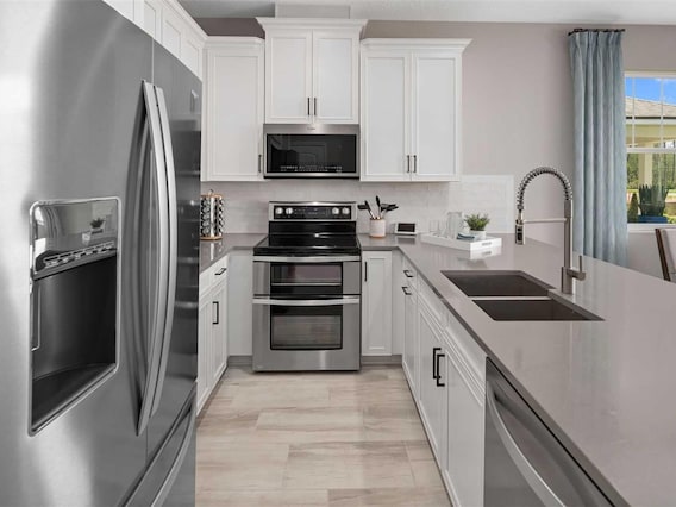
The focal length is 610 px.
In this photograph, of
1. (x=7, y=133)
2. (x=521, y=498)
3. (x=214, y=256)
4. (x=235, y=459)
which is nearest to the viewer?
(x=7, y=133)

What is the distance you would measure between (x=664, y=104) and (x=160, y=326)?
540 centimetres

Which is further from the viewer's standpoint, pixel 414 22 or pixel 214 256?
pixel 414 22

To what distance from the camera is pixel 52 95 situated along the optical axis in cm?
83

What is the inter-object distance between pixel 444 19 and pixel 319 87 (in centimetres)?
126

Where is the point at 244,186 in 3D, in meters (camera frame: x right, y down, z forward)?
(-0.75, -0.54, 4.95)

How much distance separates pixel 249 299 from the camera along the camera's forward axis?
4213mm

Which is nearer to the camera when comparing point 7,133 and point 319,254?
point 7,133

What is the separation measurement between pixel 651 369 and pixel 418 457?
1.74 m

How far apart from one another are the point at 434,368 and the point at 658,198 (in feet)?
12.5

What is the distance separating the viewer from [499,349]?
145cm

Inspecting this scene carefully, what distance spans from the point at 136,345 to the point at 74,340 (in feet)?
0.61

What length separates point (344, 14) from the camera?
4.66m

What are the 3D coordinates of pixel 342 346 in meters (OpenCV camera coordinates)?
(0.03, 0.63, 4.14)

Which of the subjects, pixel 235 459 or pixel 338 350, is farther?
pixel 338 350

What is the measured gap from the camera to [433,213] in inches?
198

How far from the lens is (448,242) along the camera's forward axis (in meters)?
3.86

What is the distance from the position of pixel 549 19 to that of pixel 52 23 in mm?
4885

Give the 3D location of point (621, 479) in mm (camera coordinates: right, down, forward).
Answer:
(367, 292, 791)

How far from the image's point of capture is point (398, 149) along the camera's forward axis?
15.1ft

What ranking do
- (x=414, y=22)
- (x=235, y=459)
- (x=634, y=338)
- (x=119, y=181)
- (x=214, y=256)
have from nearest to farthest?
(x=119, y=181), (x=634, y=338), (x=235, y=459), (x=214, y=256), (x=414, y=22)

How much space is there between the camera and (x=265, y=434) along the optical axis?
3.10 m

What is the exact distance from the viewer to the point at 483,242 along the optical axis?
3654mm
